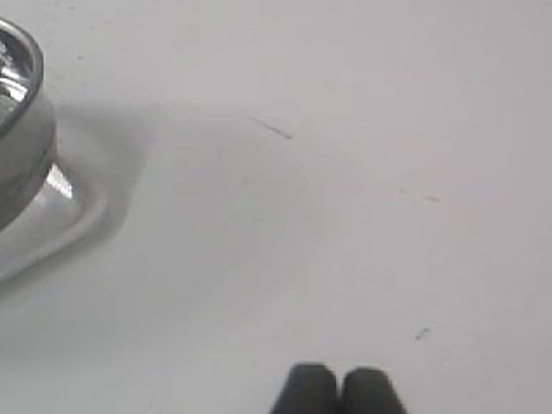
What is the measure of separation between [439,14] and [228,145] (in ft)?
0.671

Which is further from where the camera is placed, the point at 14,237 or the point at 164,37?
the point at 164,37

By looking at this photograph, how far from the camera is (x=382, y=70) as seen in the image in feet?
1.777

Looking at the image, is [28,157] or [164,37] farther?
[164,37]

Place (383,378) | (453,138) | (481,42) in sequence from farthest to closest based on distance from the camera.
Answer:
1. (481,42)
2. (453,138)
3. (383,378)

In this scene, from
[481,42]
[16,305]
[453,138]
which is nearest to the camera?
[16,305]

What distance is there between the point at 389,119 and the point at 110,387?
0.751 ft

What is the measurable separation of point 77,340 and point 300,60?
26.1 cm

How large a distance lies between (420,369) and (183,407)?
95 millimetres

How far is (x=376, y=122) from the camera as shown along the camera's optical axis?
1.615 ft

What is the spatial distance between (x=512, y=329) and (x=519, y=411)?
0.139 ft

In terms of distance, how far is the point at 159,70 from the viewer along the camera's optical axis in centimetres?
57.1

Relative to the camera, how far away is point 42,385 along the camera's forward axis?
360mm

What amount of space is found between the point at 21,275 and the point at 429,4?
1.149 ft

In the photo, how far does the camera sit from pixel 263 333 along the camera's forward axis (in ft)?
1.208

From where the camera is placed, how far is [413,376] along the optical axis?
1.115 feet

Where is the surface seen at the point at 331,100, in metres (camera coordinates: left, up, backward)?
(-0.034, 0.065, -0.519)

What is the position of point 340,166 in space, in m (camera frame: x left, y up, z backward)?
(-0.035, 0.022, -0.461)

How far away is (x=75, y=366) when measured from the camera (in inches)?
14.42

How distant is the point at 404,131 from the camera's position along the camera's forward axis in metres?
0.483

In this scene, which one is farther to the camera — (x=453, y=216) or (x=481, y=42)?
(x=481, y=42)

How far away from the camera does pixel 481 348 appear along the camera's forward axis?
0.348m

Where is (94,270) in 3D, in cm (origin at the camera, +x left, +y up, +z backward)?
(8.5, -3.0, -41.4)
